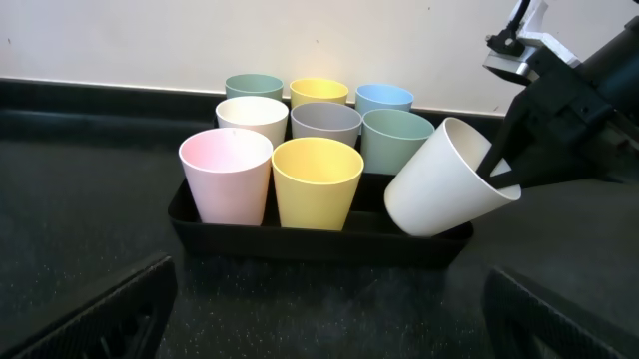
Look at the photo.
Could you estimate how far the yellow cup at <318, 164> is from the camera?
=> ~29.8 centimeters
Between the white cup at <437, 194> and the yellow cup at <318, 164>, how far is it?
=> ~11.1 centimeters
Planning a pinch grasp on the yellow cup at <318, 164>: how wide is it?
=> ~6.5 centimeters
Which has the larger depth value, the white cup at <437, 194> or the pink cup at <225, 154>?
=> The pink cup
